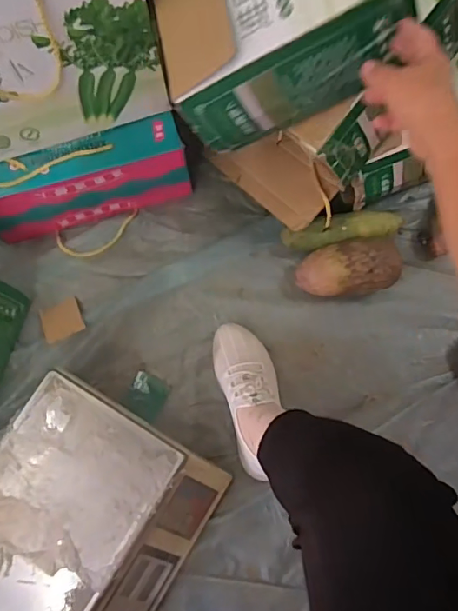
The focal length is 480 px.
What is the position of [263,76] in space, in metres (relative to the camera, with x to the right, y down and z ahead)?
(0.039, -0.254, 0.539)

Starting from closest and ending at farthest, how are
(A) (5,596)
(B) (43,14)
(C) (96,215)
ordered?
(B) (43,14), (A) (5,596), (C) (96,215)

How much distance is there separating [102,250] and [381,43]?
53.6 cm

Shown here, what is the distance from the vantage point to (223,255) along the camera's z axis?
0.834 metres

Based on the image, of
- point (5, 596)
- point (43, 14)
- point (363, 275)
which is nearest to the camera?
point (43, 14)

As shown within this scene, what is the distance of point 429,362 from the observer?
0.760 metres

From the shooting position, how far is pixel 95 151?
0.745 metres

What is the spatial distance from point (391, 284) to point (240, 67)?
1.395 ft

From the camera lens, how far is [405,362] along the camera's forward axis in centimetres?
77.3

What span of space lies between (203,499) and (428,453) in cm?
35.1

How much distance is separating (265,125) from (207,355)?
37.2 centimetres

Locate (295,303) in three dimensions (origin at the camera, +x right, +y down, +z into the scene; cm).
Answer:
(11.2, -0.3, 82.2)

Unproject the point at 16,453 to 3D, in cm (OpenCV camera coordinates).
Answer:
(-29.1, 20.3, 66.8)

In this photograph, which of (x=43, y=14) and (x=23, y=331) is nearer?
(x=43, y=14)

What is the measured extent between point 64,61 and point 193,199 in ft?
1.021

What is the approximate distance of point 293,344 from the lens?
799 millimetres

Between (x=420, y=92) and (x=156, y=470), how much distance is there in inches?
21.04

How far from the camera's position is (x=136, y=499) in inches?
25.31

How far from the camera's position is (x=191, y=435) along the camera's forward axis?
0.769 metres

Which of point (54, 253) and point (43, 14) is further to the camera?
point (54, 253)

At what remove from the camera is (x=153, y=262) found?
0.834m

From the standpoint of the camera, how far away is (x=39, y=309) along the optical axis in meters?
0.820

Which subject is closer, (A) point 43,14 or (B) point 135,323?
(A) point 43,14
